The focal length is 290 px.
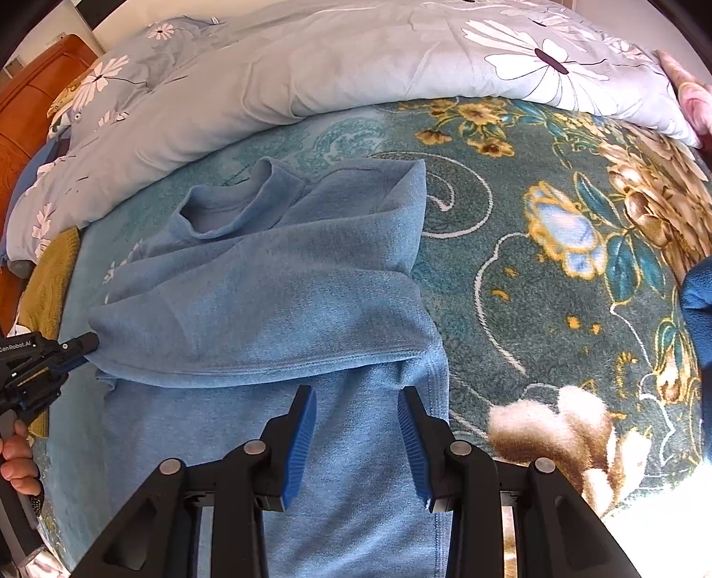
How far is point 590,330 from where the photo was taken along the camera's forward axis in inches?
5.53

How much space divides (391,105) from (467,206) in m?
0.179

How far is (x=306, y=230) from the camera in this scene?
0.180 meters

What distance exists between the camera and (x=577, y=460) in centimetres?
10.9

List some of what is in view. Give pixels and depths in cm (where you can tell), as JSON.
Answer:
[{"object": "pale blue flowered quilt", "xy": [349, 56]}, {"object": "dark blue fleece", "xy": [706, 324]}, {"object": "light blue sweater", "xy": [274, 292], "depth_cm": 16.3}, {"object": "teal floral blanket", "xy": [536, 250], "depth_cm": 17.6}]

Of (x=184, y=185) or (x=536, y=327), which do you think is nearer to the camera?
(x=536, y=327)

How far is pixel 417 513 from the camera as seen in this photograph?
0.385ft

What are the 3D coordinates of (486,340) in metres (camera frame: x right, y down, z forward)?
(0.076, 0.028, 0.153)

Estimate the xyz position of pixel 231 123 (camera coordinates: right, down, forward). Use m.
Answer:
(-0.140, -0.194, 0.269)

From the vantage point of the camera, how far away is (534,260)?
172mm

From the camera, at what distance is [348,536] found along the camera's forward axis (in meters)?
0.113

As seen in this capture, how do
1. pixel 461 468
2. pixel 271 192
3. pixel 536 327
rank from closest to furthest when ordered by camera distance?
pixel 461 468 < pixel 536 327 < pixel 271 192

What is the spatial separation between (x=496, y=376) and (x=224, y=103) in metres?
0.388

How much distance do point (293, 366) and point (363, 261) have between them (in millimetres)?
72

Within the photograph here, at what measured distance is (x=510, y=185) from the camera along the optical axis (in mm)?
210

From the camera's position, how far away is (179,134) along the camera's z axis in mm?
276

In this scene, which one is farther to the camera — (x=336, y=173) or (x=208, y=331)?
(x=336, y=173)

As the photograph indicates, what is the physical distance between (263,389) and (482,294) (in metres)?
0.147
